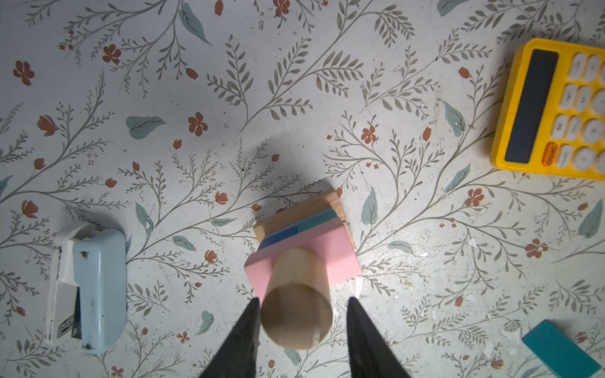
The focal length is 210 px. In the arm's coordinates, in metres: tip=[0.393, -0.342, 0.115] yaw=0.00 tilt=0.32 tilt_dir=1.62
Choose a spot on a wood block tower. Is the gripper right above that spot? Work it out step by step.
Wood block tower: at (341, 258)
Where the gripper would land: (300, 312)
Offset right in the image ≈ 0.021 m
Offset up in the image ≈ 0.013 m
Image right, in the arm's axes = (cos(yaw), sin(yaw)) = (cos(0.00), sin(0.00)) = (1.000, 0.000)
Image up, in the arm's axes = (-sin(yaw), cos(yaw)) = (0.000, 1.000)
Move = offset right × image right + offset up × image up = 0.021 × (1.000, 0.000) + 0.013 × (0.000, 1.000) = (0.021, 0.013) m
Target = tip + move = (0.393, -0.342) + (0.021, 0.013) = (0.414, -0.329) m
Distance to move = √(0.021² + 0.013²) = 0.025 m
Lined up (within 0.02 m)? 0.025 ≥ 0.02, so no
